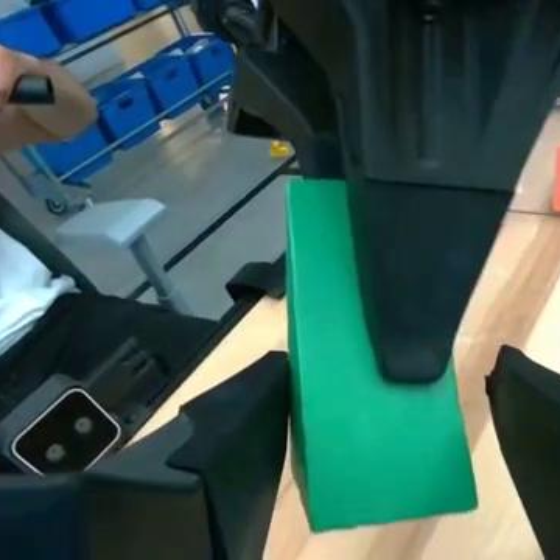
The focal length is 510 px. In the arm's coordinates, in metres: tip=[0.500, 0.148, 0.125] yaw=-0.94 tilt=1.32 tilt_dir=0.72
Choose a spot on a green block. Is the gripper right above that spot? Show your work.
Green block: pixel (381, 450)
Going straight down, the gripper lands at: (396, 368)
Error right in the picture ≈ -0.003 m
Error up in the picture ≈ -0.024 m
Picture right, in the arm's axes = (cos(yaw), sin(yaw)) = (cos(-0.94), sin(-0.94)) = (0.590, -0.808)
Picture up, in the arm's axes = (-sin(yaw), cos(yaw)) = (0.808, 0.590)
Move = error right * picture right + error up * picture up = -0.003 * (0.590, -0.808) + (-0.024) * (0.808, 0.590) = (-0.021, -0.012) m
New position = tip + move = (0.500, 0.148) + (-0.021, -0.012) = (0.479, 0.136) m
Distance to move = sqrt((-0.021)^2 + (-0.012)^2) = 0.024 m
Lined up (within 0.02 m)? 0.024 >= 0.02, so no
